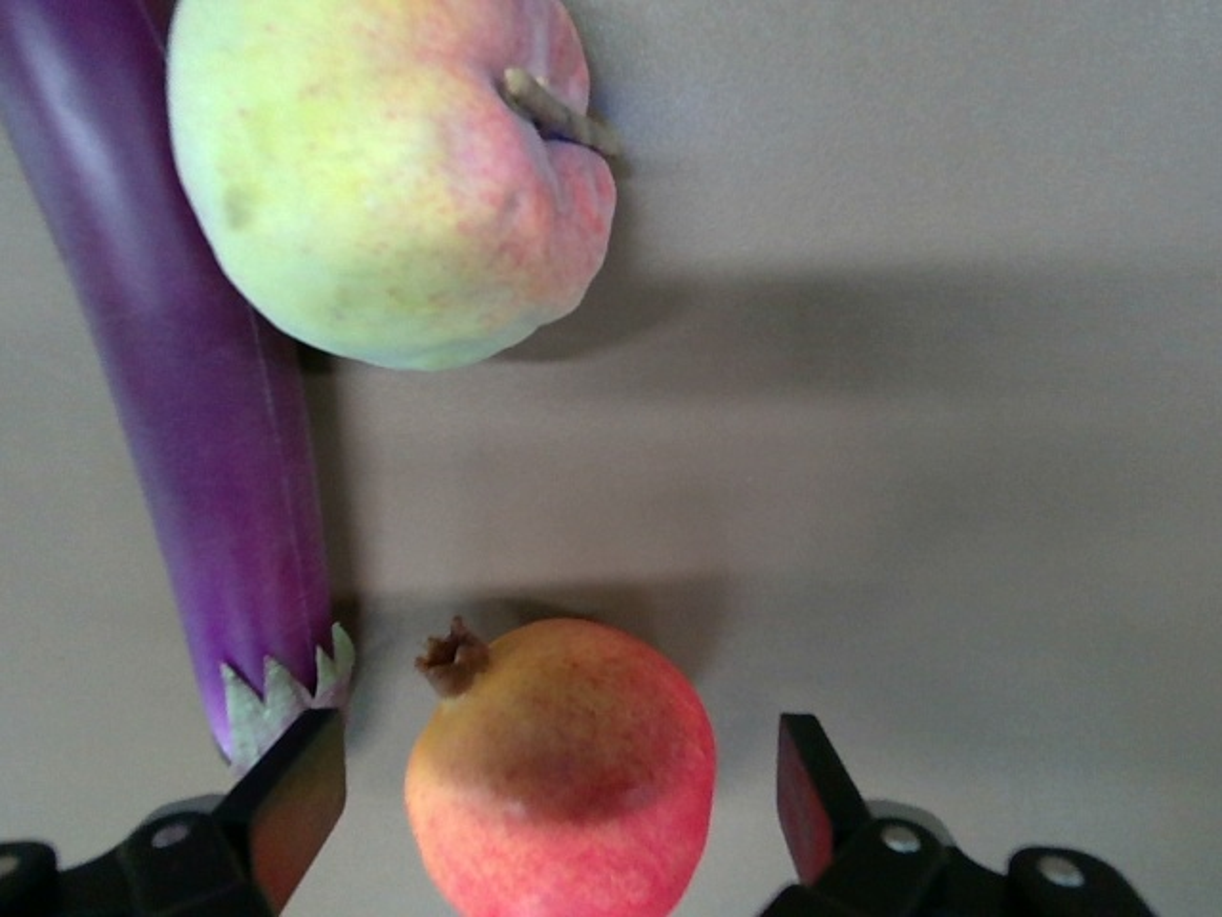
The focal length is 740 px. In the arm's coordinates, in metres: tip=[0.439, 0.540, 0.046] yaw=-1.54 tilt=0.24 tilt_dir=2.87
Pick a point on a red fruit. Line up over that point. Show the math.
Red fruit: pixel (562, 784)
Going straight down, the gripper lands at: (567, 730)
Error right in the picture ≈ 0.000 m
Error up in the picture ≈ -0.007 m
Picture right, in the arm's axes = (cos(yaw), sin(yaw)) = (cos(-1.54), sin(-1.54)) = (0.031, -1.000)
Picture up, in the arm's axes = (-sin(yaw), cos(yaw)) = (1.000, 0.031)
Move = error right × picture right + error up × picture up = 0.000 × (0.031, -1.000) + (-0.007) × (1.000, 0.031) = (-0.007, 0.000) m
Goal = tip + move = (0.439, 0.540) + (-0.007, 0.000) = (0.432, 0.540) m
Distance to move = √((-0.007)² + 0.000²) = 0.007 m
Lined up before the move (within 0.02 m)? 0.007 < 0.02, so yes
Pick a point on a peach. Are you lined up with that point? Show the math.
Peach: pixel (380, 184)
Going straight down, the gripper lands at: (567, 730)
Error right in the picture ≈ -0.023 m
Error up in the picture ≈ 0.114 m
Picture right, in the arm's axes = (cos(yaw), sin(yaw)) = (cos(-1.54), sin(-1.54)) = (0.031, -1.000)
Picture up, in the arm's axes = (-sin(yaw), cos(yaw)) = (1.000, 0.031)
Move = error right × picture right + error up × picture up = -0.023 × (0.031, -1.000) + 0.114 × (1.000, 0.031) = (0.113, 0.027) m
Goal = tip + move = (0.439, 0.540) + (0.113, 0.027) = (0.552, 0.567) m
Distance to move = √(0.113² + 0.027²) = 0.116 m
Lined up (within 0.02 m)? 0.116 ≥ 0.02, so no
